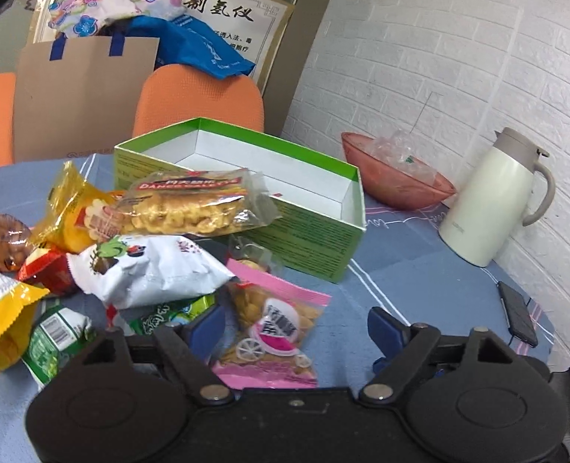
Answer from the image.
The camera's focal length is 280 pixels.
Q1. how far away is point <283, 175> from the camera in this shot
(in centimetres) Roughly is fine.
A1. 44 centimetres

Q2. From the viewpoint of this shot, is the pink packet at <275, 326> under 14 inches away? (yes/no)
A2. yes

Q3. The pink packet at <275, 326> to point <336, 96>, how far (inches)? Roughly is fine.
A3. 34 inches

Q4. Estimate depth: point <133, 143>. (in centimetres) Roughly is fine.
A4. 27 centimetres

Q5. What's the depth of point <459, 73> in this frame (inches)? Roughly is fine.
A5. 19 inches

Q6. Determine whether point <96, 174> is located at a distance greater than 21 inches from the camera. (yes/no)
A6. no

